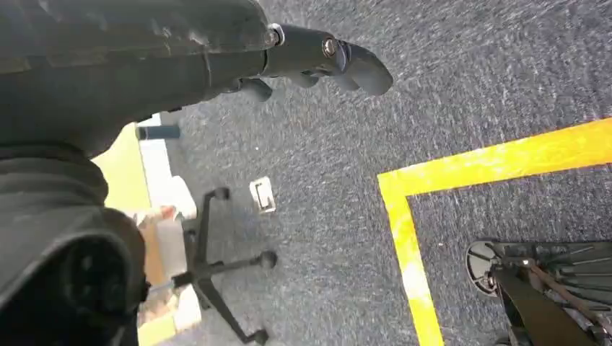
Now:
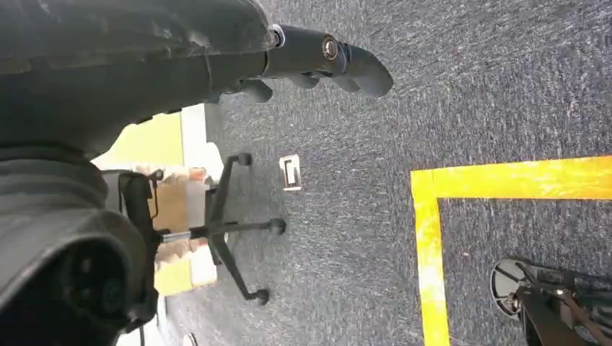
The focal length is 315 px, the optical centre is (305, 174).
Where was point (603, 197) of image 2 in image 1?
[545, 171]
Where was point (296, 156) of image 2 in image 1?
[266, 178]
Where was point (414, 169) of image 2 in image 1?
[380, 172]
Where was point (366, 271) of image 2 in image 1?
[351, 279]
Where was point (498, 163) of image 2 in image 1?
[453, 155]
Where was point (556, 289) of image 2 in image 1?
[522, 260]
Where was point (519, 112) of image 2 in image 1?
[463, 107]
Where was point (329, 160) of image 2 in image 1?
[299, 177]
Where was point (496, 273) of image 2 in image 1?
[470, 256]
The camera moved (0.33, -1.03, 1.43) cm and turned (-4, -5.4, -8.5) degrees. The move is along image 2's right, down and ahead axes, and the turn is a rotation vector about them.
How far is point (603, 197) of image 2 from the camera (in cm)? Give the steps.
Same point in image 1: (545, 171)
Lens distortion: small
Without the rotation = (545, 171) rotated by (4, 5.4, 8.5) degrees = (595, 189)
Parallax in x = 595 - 603 = -8 px, too small to triangulate
Depth ≈ 40.6 cm
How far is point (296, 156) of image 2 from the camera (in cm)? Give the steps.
Same point in image 1: (266, 178)
Lens distortion: small
Without the rotation = (266, 178) rotated by (4, 5.4, 8.5) degrees = (297, 153)
Parallax in y = 153 - 156 = -3 px, too small to triangulate
Depth ≈ 93.3 cm
